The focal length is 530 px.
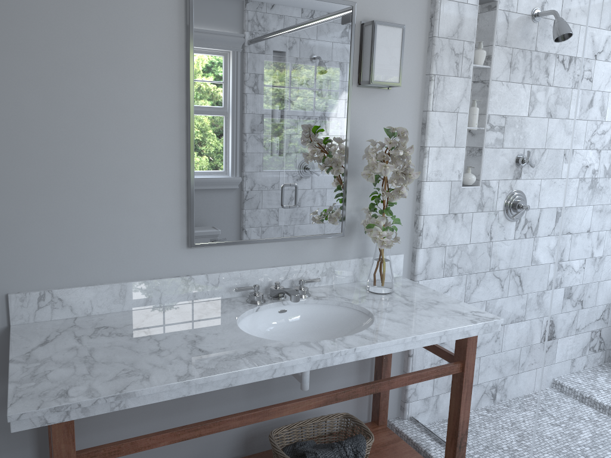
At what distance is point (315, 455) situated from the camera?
77.8 inches

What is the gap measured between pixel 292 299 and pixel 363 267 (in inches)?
21.0

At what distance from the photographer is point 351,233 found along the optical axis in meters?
2.39

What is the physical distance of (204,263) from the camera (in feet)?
6.85

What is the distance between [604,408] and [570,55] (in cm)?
333

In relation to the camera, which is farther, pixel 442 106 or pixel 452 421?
pixel 442 106

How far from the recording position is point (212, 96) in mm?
1954

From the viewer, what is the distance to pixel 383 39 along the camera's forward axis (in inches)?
85.8

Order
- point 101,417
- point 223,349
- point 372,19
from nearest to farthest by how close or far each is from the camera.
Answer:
point 223,349 → point 101,417 → point 372,19

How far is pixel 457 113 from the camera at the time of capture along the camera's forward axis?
17.8 feet

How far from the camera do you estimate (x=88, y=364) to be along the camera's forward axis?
1525 mm

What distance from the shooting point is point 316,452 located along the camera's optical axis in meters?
1.97

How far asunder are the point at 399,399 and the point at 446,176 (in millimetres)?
3023

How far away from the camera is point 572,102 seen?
507cm

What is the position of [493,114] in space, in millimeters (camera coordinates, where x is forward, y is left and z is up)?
(5253, -1869, 1140)

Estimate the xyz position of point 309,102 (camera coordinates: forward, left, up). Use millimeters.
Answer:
(2144, -18, 514)

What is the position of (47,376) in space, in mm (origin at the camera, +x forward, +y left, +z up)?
(1446, 705, -402)

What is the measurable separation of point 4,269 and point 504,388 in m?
4.00

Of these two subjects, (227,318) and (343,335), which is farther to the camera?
(343,335)

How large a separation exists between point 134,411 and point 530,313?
356cm

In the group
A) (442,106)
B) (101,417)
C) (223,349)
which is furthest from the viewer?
(442,106)

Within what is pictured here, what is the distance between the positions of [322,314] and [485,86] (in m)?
4.12

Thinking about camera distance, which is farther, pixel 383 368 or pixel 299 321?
pixel 383 368
